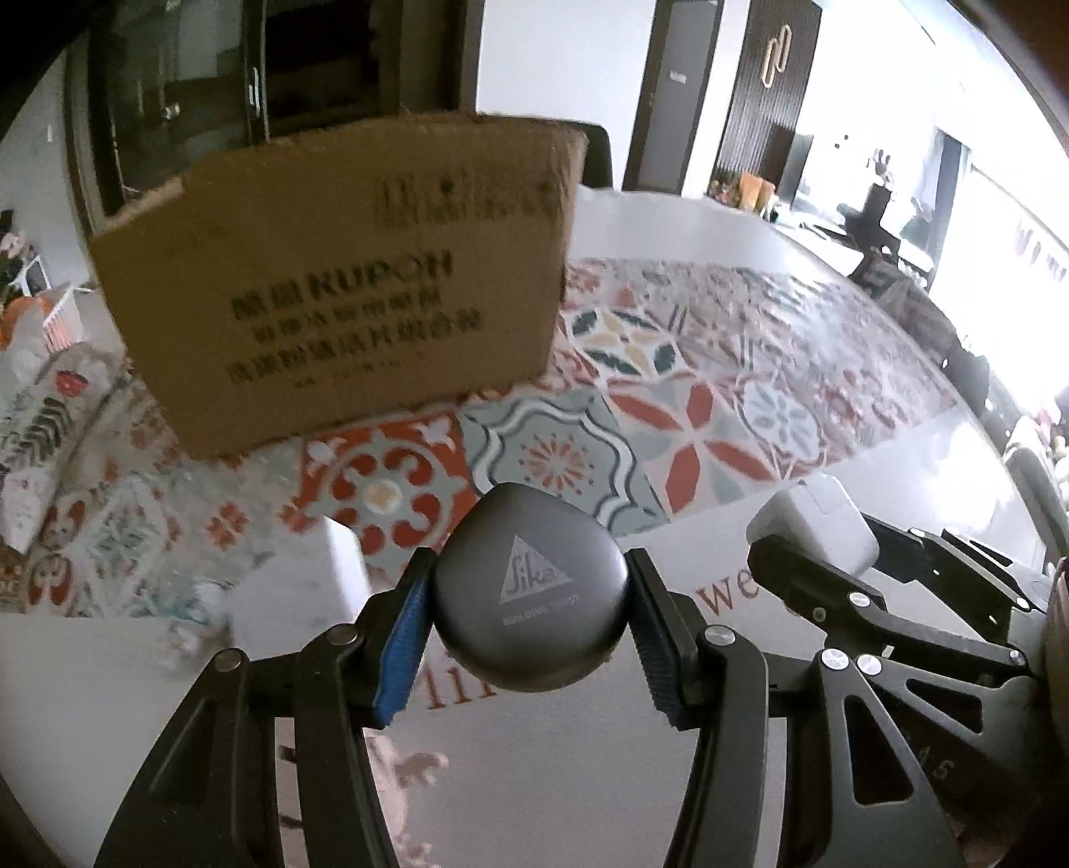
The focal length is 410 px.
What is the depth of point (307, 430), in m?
0.216
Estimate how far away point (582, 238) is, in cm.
42.5
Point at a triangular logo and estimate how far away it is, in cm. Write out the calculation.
Position in the image: (528, 573)
Edges: (509, 602), (544, 557)
Size in pixels = sqrt((544 - 509)^2 + (602 - 557)^2) = 57 px
True size ≈ 1.4 cm
Distance = focal length * true size / size in pixels = 410 * 1.4 / 57 = 10.1 cm
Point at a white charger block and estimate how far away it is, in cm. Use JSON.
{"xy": [814, 513], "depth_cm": 11.9}
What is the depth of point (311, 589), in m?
0.122
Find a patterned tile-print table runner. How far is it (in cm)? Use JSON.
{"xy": [688, 387], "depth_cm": 27.2}
